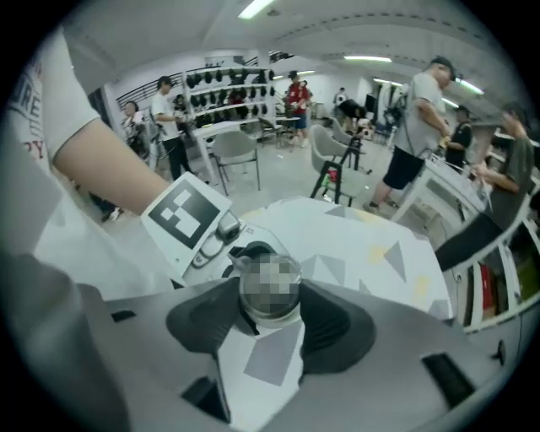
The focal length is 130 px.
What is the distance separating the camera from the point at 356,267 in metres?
0.222

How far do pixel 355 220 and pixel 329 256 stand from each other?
136mm

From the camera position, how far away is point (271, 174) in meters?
1.904

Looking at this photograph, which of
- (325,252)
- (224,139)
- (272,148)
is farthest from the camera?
(272,148)

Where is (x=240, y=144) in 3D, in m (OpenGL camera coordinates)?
(-0.317, 0.694, -1.114)

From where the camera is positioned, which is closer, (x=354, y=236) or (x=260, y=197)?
(x=354, y=236)

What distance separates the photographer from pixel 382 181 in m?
0.982

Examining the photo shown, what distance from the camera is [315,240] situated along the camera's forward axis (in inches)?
10.85

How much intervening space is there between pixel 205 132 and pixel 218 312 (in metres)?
1.939

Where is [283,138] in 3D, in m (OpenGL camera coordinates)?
(0.304, 2.113, -3.134)

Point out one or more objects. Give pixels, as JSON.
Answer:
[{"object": "lid", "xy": [270, 287]}]

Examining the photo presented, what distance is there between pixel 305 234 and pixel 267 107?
140.32 inches

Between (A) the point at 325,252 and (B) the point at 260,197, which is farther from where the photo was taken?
(B) the point at 260,197

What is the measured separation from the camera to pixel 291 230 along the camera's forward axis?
299mm

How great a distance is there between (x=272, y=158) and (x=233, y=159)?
115.2cm

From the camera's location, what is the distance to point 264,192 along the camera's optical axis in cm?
160.4

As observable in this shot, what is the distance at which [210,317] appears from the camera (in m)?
0.068

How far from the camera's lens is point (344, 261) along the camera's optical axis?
0.766 ft
